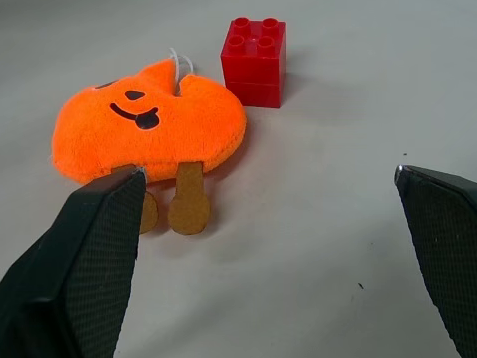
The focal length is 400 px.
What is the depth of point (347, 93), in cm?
21.7
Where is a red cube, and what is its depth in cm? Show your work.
Pixel: (253, 54)
Edge pixels: (251, 105), (254, 21)
Apparent size = √((254 − 251)² + (105 − 21)²) = 84 px
Physical size ≈ 4.5 cm
Depth = focal length × physical size ÷ apparent size = 400 × 4.5 ÷ 84 = 21.4 cm
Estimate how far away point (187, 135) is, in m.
0.181
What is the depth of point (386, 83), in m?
0.217
